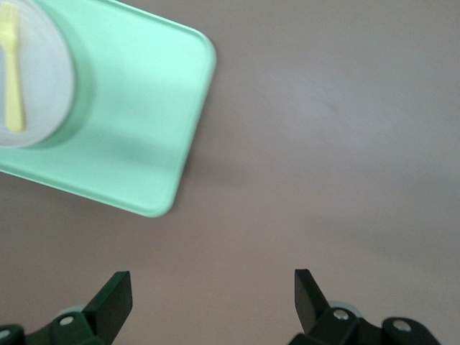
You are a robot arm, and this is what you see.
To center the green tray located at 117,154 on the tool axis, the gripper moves 147 mm left and 61 mm up.
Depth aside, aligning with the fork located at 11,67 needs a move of 269 mm left and 172 mm up.
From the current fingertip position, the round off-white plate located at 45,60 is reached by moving 227 mm left, 182 mm up and 215 mm forward.
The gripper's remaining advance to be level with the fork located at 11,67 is 214 mm.
